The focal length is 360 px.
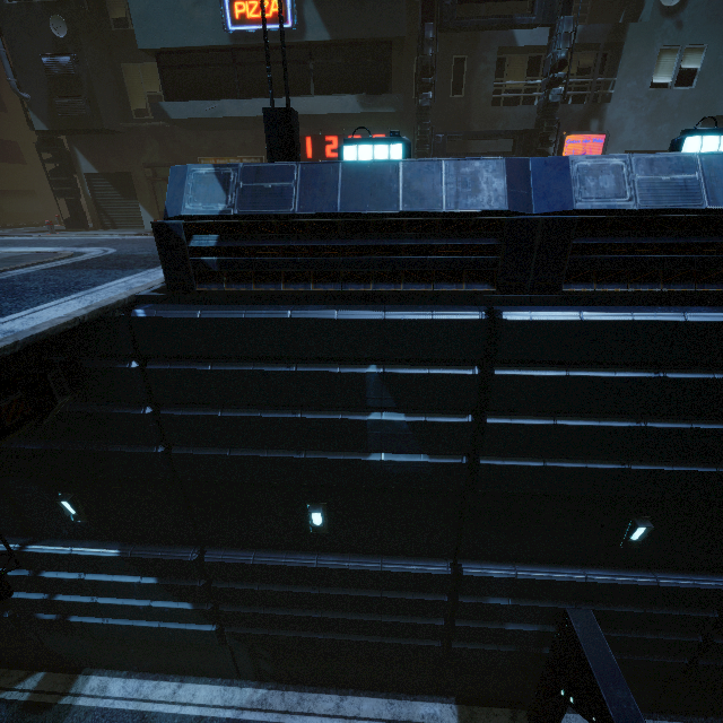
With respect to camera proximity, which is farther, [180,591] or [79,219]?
[79,219]

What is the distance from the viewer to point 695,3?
1304cm

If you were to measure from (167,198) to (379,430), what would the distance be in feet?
17.7

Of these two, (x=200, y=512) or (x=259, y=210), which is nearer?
(x=259, y=210)

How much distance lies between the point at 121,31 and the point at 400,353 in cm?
1876

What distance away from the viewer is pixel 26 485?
8.15 metres

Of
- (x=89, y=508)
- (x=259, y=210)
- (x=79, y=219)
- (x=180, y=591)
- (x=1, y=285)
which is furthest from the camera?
(x=79, y=219)

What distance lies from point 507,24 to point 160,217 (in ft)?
53.8

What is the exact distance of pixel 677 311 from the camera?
5.49 m

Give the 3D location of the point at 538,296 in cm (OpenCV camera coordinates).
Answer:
(284, -104, 580)

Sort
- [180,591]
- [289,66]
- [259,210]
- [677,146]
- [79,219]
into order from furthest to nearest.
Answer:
[79,219] → [289,66] → [180,591] → [677,146] → [259,210]

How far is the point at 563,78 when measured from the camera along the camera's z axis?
12656 mm

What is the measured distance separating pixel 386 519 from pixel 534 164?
7216mm

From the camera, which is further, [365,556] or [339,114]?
[339,114]

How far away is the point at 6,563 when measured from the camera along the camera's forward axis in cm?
882

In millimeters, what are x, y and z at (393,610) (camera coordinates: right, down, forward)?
(786, 6083, 8828)

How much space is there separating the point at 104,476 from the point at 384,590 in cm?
678

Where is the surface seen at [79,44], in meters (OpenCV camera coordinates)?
(-10.58, -11.90, 13.57)

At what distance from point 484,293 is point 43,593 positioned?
13.4 metres

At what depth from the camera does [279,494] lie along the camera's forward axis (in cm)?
773

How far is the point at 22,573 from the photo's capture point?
928 cm

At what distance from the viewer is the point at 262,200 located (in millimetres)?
5691

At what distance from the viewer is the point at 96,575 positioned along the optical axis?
916cm
